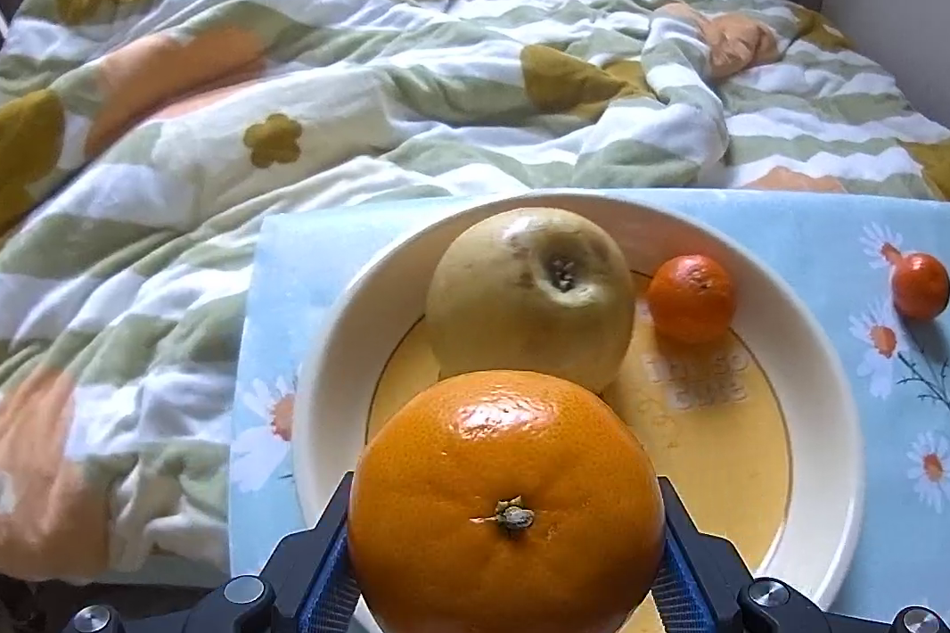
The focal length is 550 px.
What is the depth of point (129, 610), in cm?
50.6
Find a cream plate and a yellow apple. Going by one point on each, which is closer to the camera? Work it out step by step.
Cream plate: pixel (823, 423), depth ≈ 18.6 cm
Yellow apple: pixel (531, 298), depth ≈ 15.9 cm
Depths: 15.9 < 18.6
Closer to the camera: yellow apple
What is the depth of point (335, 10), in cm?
65.3
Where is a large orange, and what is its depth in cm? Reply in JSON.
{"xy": [504, 524], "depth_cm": 7.5}
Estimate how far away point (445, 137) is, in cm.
57.2
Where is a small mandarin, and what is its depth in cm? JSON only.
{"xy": [691, 298], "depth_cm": 20.3}
